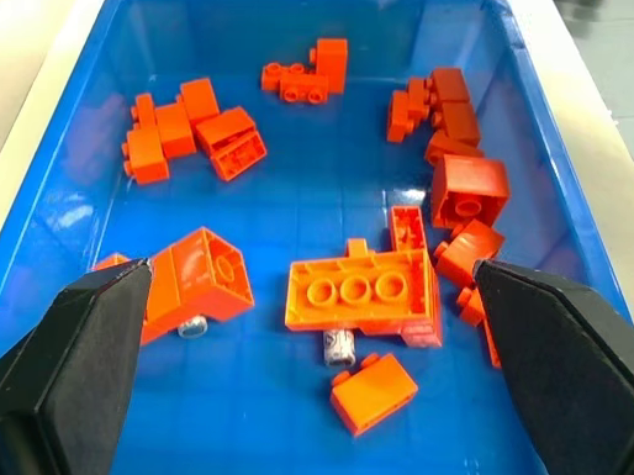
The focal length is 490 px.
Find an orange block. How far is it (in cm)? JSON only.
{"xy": [366, 397], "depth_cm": 18.9}
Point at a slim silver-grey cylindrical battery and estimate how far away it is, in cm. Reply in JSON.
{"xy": [339, 339], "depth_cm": 20.3}
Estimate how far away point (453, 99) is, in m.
0.281
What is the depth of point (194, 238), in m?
0.205
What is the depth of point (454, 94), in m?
0.283
